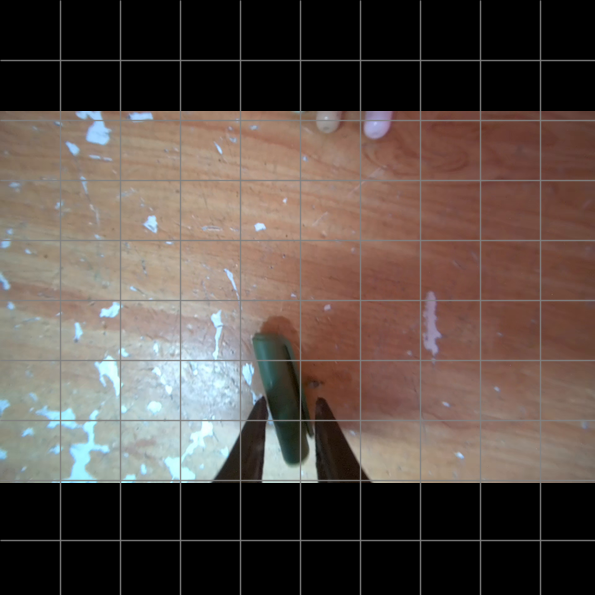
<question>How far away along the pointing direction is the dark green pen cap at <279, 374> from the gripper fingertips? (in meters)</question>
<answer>0.007m.</answer>
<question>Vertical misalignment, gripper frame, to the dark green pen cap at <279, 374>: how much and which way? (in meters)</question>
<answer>Up by 0.013m.</answer>
